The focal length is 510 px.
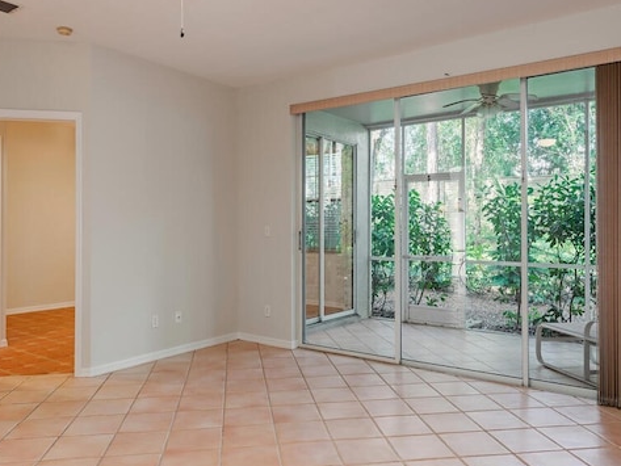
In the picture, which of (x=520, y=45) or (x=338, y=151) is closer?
(x=520, y=45)

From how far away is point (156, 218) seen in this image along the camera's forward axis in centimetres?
472

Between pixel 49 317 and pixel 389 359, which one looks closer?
pixel 389 359

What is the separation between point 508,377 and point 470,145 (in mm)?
1877

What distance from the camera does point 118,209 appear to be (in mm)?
4391

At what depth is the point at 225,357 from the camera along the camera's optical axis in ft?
15.6

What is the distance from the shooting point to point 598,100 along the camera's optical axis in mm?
3498

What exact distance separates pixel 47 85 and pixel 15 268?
4026mm

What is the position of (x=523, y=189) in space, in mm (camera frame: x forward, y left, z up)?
(3917, -1630, 332)

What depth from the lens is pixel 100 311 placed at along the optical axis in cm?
425

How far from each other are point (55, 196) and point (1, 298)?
109 inches

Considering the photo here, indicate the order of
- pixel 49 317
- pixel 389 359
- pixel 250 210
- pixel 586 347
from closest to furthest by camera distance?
1. pixel 586 347
2. pixel 389 359
3. pixel 250 210
4. pixel 49 317

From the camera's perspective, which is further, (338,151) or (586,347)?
(338,151)

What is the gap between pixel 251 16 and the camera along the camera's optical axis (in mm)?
3609

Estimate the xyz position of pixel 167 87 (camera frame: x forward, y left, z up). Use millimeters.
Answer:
(4803, 1333, 1358)

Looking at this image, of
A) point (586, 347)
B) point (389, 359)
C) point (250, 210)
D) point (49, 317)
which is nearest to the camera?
point (586, 347)

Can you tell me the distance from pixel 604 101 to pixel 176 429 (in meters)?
3.50

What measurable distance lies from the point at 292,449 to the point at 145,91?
131 inches

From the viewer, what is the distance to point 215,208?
209 inches

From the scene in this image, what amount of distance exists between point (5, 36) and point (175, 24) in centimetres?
138

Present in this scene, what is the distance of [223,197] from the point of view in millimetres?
5398

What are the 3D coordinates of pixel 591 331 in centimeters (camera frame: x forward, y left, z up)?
(380, -209, -73)

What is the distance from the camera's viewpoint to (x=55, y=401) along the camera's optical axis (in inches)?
142
